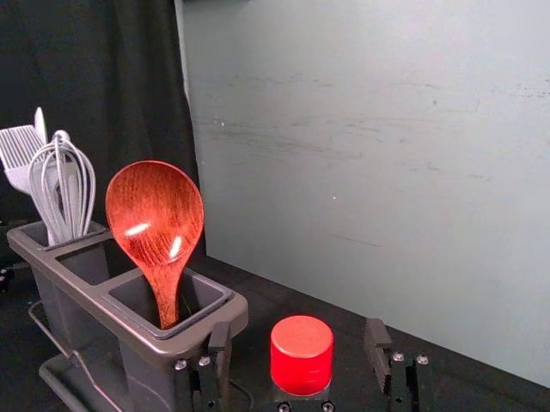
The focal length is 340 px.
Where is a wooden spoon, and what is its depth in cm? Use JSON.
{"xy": [156, 214], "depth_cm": 22.6}
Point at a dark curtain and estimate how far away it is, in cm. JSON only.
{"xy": [94, 69], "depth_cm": 77.2}
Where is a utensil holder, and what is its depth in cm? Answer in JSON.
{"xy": [82, 286], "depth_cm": 20.9}
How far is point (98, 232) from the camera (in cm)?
28.2
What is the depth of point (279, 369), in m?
0.134
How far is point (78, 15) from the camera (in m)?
0.724
